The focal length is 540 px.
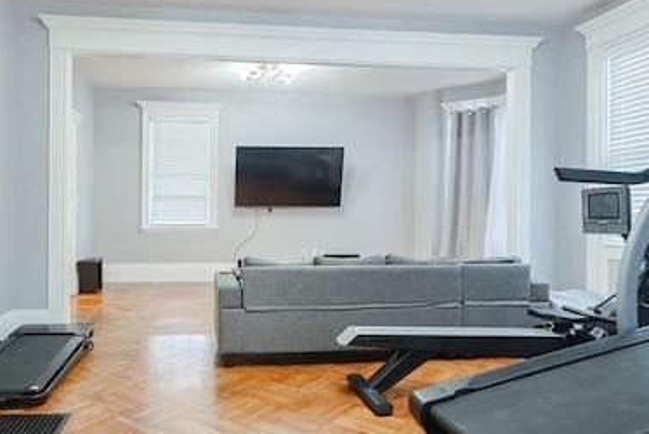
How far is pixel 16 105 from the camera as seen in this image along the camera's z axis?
4.22 metres

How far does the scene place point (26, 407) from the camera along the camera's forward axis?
8.78ft

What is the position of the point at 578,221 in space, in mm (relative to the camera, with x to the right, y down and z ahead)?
(2241, 43, 4713)

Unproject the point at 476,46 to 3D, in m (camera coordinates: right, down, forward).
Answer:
(1.36, -1.52, 4.84)

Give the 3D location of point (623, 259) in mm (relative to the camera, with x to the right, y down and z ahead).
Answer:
(1332, 191, 2372)

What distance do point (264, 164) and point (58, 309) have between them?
3769 mm

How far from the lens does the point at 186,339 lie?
4.14m

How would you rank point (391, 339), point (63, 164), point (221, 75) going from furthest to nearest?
point (221, 75), point (63, 164), point (391, 339)

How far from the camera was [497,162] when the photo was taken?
21.6 ft

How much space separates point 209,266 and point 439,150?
3601 millimetres

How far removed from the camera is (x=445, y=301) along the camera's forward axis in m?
3.64

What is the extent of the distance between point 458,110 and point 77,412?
584 centimetres

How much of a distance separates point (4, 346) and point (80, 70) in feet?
13.1

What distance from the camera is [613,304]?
291 cm

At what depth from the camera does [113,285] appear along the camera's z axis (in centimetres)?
710

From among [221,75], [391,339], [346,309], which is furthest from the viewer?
[221,75]

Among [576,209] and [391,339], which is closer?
[391,339]

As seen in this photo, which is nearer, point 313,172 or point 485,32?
point 485,32

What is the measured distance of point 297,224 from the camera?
7.76m

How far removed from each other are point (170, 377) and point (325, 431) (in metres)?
1.20

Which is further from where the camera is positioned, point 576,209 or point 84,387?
point 576,209

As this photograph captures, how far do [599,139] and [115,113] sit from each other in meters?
5.96

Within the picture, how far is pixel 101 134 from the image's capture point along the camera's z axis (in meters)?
7.37
